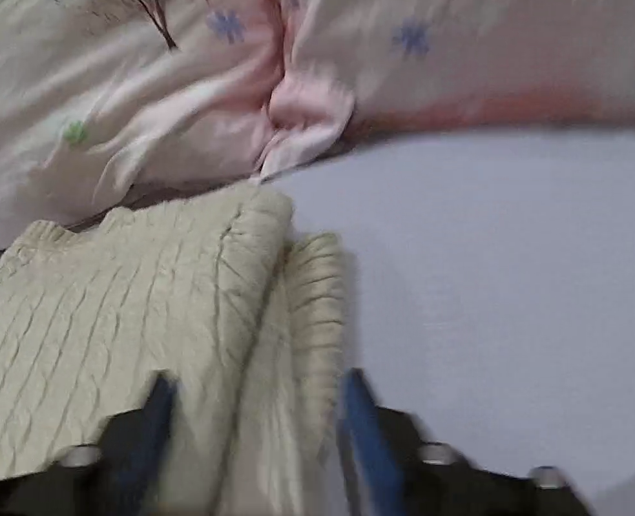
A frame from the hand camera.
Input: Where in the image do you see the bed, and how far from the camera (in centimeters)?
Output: (520, 314), 16.2 cm
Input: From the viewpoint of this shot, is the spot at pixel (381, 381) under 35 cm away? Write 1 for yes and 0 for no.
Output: 1
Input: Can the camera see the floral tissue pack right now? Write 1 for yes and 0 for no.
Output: 0
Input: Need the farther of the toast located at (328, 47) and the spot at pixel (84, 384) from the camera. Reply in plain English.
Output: I don't see the toast anywhere in the frame.
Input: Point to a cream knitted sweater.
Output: (105, 327)
